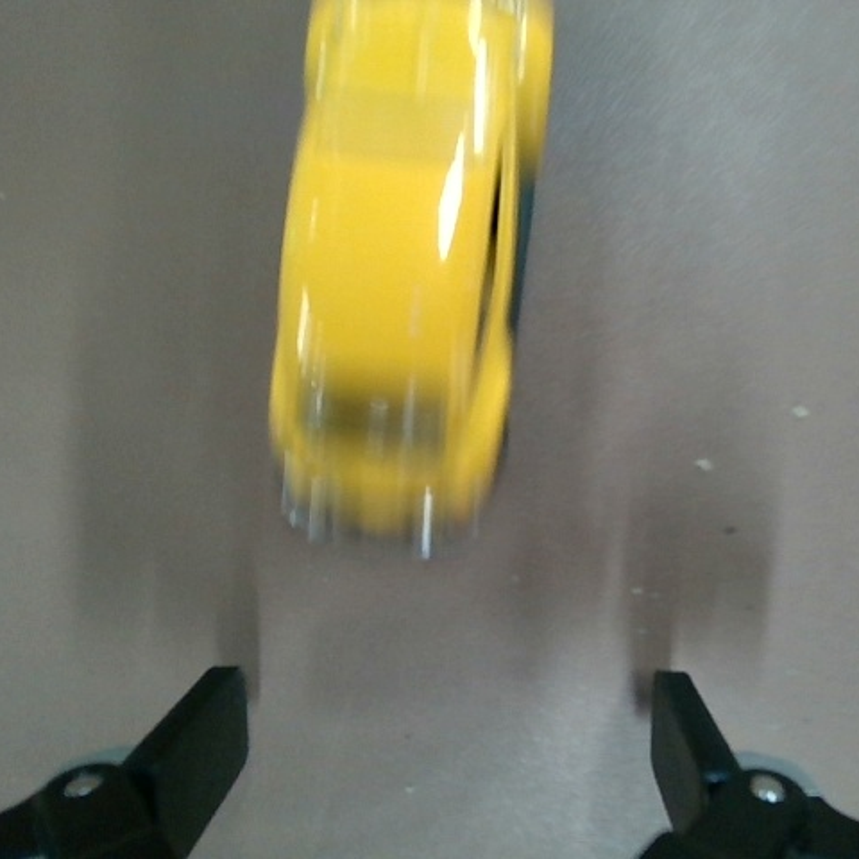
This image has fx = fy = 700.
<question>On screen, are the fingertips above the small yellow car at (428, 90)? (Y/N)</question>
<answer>N.</answer>
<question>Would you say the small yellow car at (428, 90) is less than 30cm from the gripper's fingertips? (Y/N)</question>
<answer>Y.</answer>
